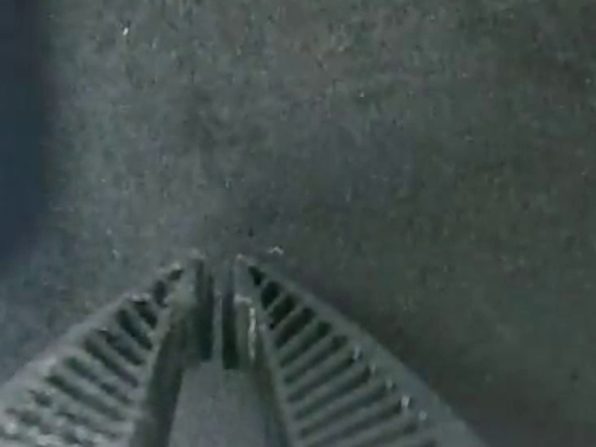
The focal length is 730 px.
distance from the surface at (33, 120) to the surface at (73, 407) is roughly 0.071 m
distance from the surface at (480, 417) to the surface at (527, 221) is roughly 0.038 m
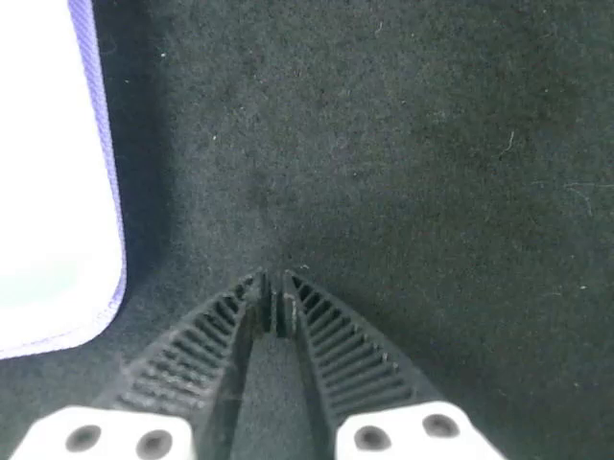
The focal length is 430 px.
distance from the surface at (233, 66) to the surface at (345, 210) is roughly 0.062 m
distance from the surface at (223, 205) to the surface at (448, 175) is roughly 0.075 m
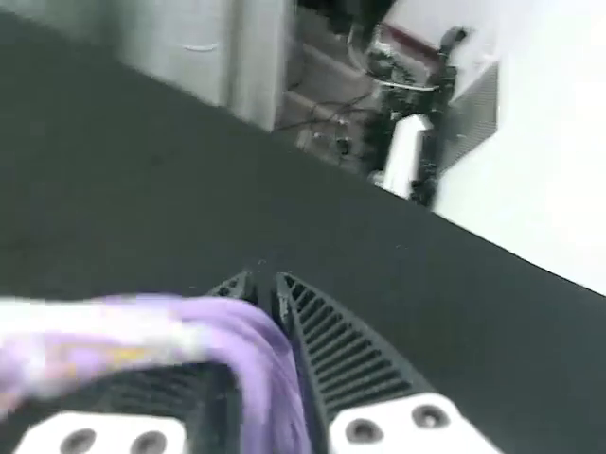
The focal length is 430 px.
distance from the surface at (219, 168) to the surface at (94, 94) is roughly 0.117 m
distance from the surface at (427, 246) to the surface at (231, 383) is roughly 0.318 m
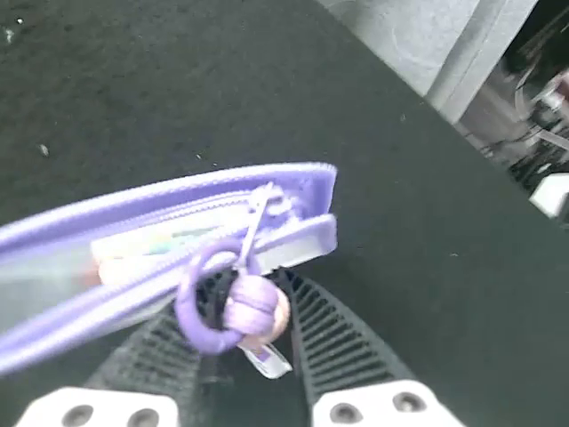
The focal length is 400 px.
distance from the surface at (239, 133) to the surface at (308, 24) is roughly 0.148 m
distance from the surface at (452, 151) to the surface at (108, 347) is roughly 0.354 m
